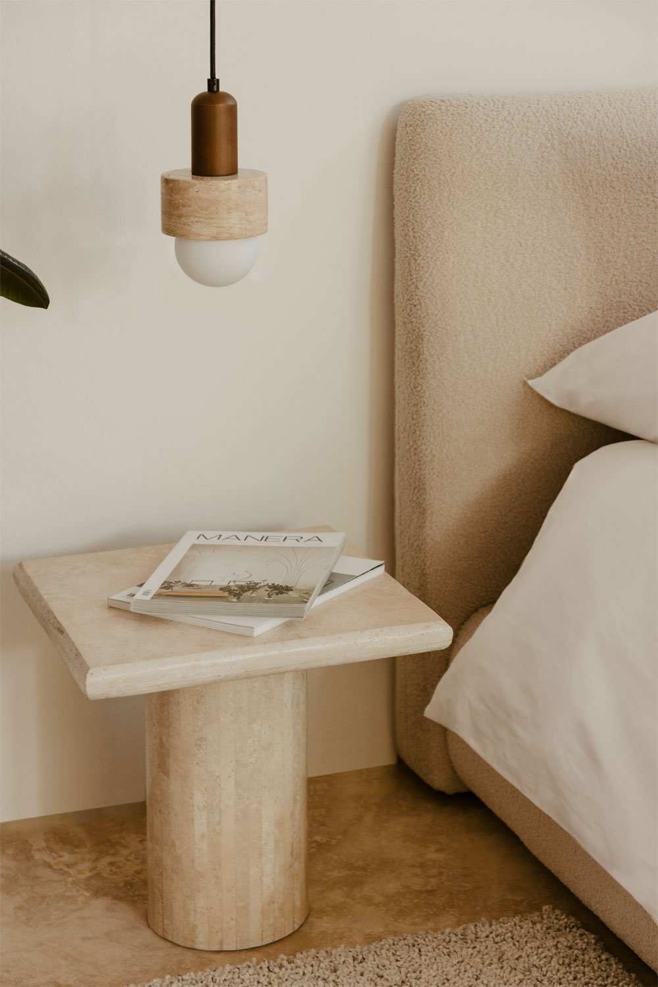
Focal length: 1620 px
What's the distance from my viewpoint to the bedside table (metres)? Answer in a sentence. That's 1.84 m.
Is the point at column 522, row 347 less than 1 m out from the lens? Nope.
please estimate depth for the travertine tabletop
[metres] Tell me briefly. Roughly 1.71 m.
